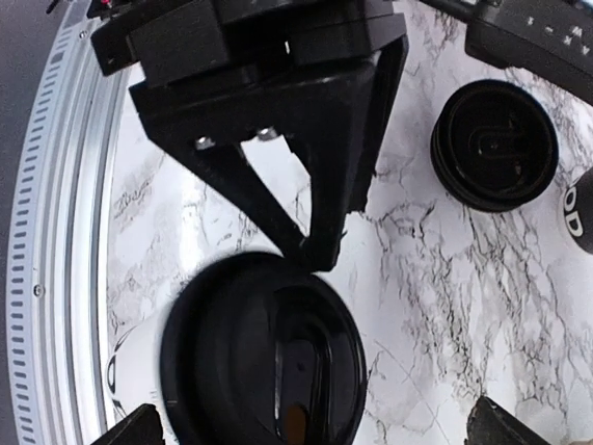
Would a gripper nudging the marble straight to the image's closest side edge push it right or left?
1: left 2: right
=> 2: right
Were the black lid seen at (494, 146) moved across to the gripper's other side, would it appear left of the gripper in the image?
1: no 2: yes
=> 2: yes
